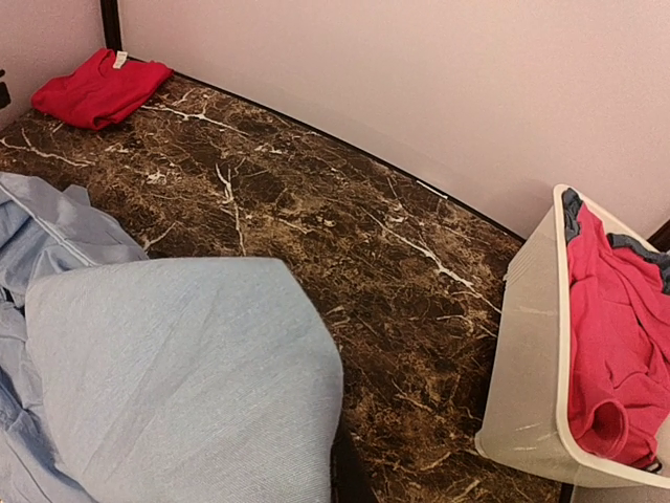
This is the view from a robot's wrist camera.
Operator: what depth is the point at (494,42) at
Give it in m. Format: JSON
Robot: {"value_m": 0.392}
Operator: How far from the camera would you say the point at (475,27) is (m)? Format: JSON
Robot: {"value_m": 0.391}
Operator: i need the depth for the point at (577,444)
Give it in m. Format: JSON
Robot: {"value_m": 0.201}
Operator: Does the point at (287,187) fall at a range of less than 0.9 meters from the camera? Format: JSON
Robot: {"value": true}
